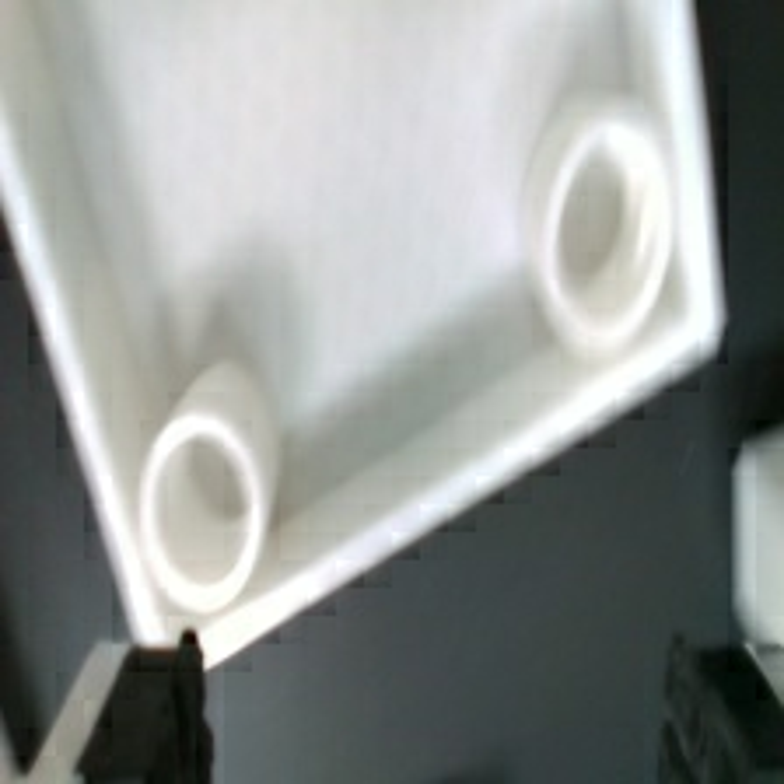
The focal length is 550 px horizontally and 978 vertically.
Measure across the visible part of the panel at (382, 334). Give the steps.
True size ~ 17.4 cm
Edge pixels: (43, 334), (719, 334)
Size in pixels = 719 - 43 = 676 px
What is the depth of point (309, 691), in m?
0.194
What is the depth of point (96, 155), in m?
0.160
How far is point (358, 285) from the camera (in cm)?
17.0
